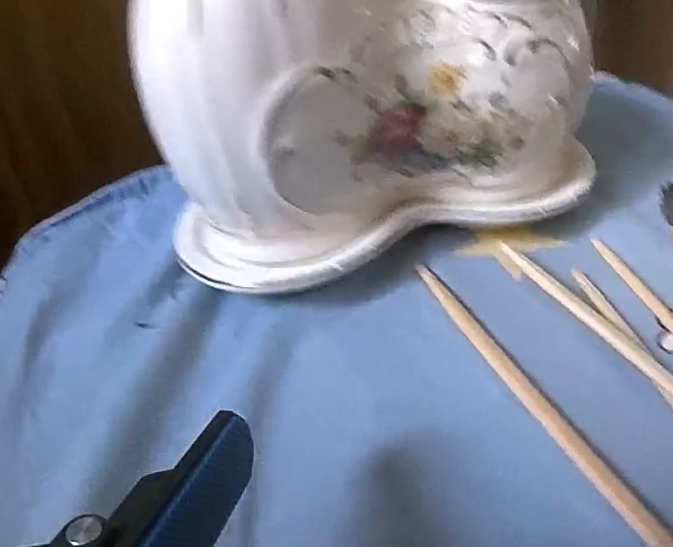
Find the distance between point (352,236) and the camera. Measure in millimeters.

201 mm

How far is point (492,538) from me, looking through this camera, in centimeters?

12.3 cm

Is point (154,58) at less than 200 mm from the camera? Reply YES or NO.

YES

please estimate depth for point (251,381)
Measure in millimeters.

180 mm

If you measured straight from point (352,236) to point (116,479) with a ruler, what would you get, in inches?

4.7 in

